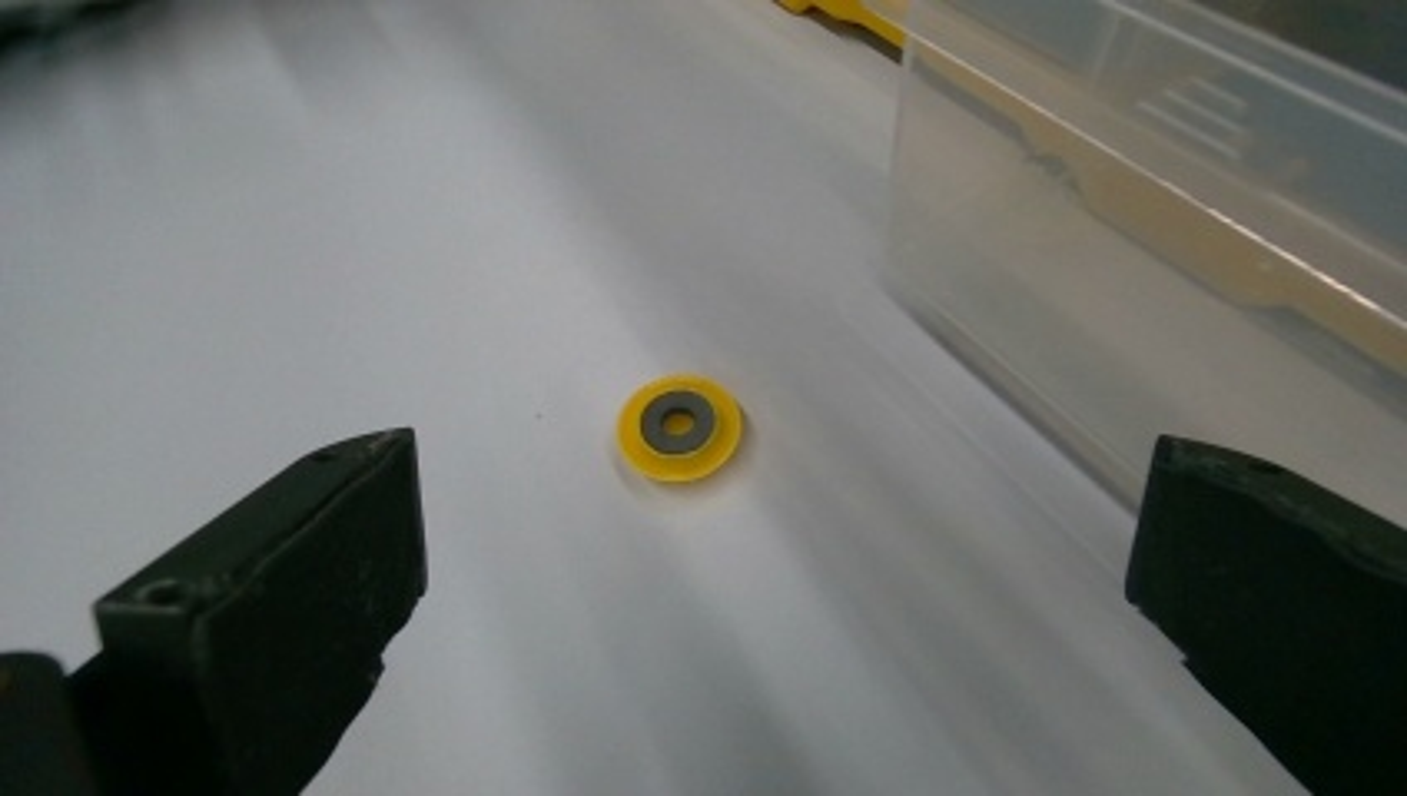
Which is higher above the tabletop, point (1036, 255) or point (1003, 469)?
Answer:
point (1036, 255)
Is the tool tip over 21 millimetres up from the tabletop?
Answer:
Yes
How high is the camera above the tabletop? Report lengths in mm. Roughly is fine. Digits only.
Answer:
149
